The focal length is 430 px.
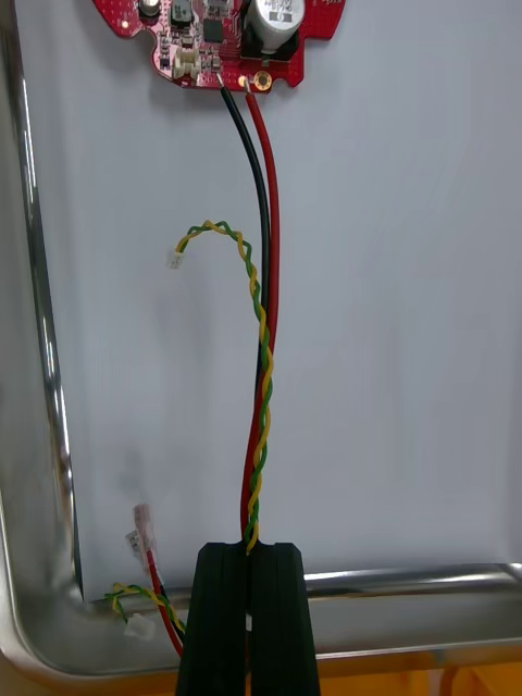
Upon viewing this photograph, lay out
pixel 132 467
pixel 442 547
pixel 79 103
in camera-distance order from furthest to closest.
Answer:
pixel 442 547 > pixel 132 467 > pixel 79 103

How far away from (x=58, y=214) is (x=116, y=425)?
0.082 meters

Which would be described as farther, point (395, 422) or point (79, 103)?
point (395, 422)

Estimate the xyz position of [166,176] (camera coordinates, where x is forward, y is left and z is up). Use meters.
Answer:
(0.154, 0.031, 0.062)

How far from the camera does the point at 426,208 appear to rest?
0.539ft

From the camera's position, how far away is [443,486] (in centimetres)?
18.9

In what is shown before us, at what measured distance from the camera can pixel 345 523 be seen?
0.189 m

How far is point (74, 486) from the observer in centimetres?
17.4

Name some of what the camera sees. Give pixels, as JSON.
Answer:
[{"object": "twisted cable", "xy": [266, 381]}]

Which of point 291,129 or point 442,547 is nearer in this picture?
point 291,129

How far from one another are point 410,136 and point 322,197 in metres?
0.040

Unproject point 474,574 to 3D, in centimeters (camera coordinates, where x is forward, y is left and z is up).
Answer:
(19.7, -10.3, -10.5)

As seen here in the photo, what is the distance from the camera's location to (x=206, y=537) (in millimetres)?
184

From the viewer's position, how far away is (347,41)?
15.0 centimetres

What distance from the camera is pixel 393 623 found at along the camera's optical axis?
7.07 inches

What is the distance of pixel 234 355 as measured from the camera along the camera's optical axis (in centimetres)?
16.9

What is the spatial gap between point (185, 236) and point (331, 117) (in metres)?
0.068

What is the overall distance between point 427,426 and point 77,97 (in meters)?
0.184
